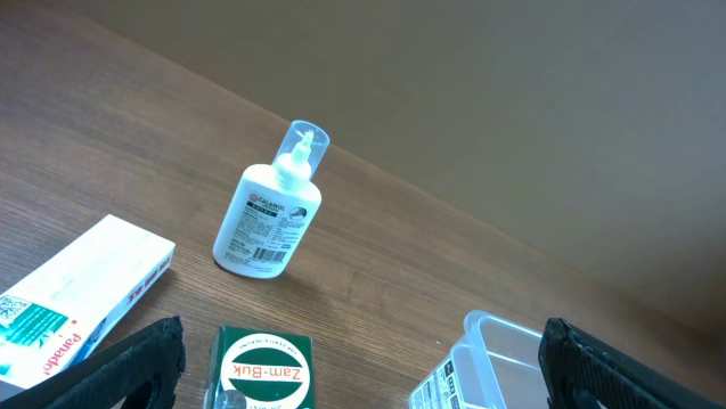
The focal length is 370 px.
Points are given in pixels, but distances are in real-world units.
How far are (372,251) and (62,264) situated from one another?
0.950 ft

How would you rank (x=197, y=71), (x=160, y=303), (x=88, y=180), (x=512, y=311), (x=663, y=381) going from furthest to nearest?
(x=197, y=71) > (x=512, y=311) > (x=88, y=180) > (x=160, y=303) > (x=663, y=381)

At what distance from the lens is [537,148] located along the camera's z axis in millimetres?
605

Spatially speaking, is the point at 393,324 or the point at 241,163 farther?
the point at 241,163

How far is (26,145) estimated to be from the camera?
306mm

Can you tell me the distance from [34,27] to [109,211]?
31.9cm

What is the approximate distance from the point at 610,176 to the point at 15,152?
2.546 feet

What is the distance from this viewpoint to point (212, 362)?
0.756 feet

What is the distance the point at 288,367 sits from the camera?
0.239 m

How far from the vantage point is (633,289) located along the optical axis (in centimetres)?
76.7

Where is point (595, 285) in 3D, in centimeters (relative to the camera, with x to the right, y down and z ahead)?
(46.4, 16.1, 72.8)

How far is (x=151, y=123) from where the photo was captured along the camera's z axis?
0.413 meters

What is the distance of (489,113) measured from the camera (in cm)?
57.7

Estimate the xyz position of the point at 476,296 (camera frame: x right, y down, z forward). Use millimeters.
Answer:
(147, 119, 474)

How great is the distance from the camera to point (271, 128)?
54.7 centimetres

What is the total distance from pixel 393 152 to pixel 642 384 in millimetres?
571

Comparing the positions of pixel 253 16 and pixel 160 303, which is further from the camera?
pixel 253 16

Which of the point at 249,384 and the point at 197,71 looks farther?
the point at 197,71

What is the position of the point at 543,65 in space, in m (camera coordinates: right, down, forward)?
(0.263, -0.203, 0.536)

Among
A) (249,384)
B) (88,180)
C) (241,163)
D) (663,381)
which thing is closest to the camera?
(663,381)

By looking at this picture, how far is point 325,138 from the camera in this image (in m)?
0.270

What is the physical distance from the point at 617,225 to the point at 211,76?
2.465ft

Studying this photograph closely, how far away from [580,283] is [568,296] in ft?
0.322
